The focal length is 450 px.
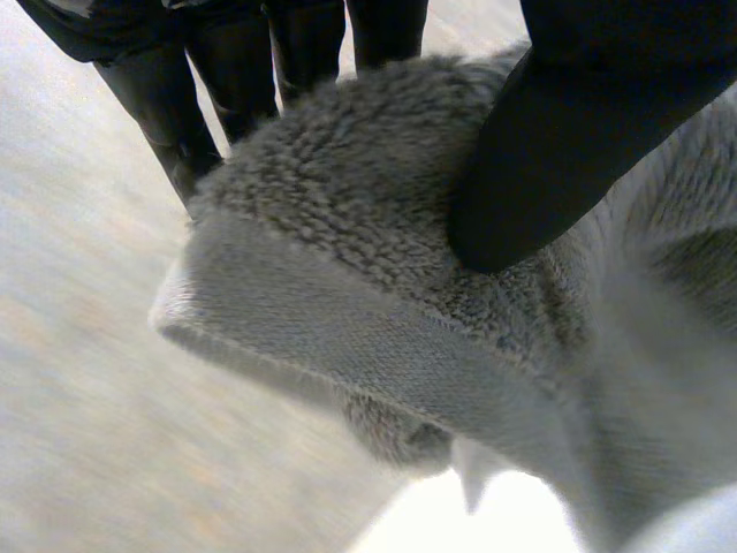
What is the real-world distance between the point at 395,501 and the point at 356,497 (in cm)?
5.3

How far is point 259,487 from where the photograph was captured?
51.7 centimetres

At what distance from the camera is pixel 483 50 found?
0.641 metres

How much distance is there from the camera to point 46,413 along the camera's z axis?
0.466 m

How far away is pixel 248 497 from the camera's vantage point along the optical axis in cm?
51.4

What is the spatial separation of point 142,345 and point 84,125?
0.828ft

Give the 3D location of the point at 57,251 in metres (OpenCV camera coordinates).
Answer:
(-0.335, -0.031, 0.480)

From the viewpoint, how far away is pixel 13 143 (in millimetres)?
477

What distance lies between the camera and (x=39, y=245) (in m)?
0.476

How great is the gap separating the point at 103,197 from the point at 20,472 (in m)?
0.297

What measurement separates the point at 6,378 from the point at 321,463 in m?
0.346

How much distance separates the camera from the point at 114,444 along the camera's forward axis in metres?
0.481

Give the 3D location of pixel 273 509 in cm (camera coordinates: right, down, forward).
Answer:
(-11.1, 26.5, 52.0)

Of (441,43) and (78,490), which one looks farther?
(441,43)

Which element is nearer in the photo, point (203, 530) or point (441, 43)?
point (203, 530)

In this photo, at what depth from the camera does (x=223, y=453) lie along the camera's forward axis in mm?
510

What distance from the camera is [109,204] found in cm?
49.8

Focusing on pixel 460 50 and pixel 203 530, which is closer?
pixel 203 530

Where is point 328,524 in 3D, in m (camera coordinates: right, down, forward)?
(-0.049, 0.291, 0.535)

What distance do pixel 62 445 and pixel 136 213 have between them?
0.843 feet

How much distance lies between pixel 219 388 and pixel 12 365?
0.207 meters
